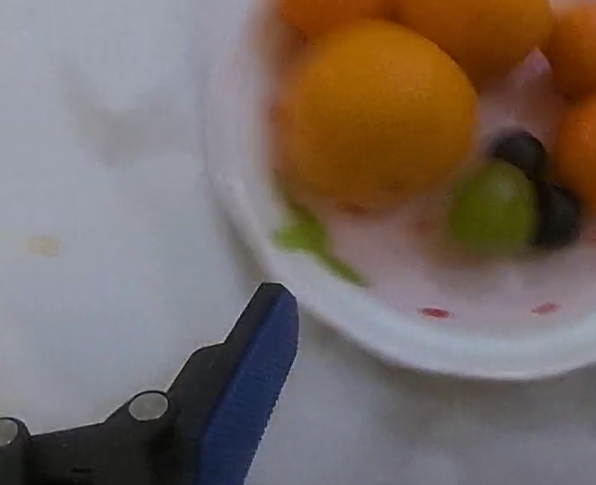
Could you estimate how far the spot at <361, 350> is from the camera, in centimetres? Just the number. 17.9
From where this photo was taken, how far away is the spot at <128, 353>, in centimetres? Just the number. 17.6
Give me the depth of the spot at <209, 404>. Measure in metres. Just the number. 0.087
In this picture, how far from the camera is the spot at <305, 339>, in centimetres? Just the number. 18.0
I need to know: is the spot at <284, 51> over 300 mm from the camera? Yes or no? no
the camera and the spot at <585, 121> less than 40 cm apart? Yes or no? yes
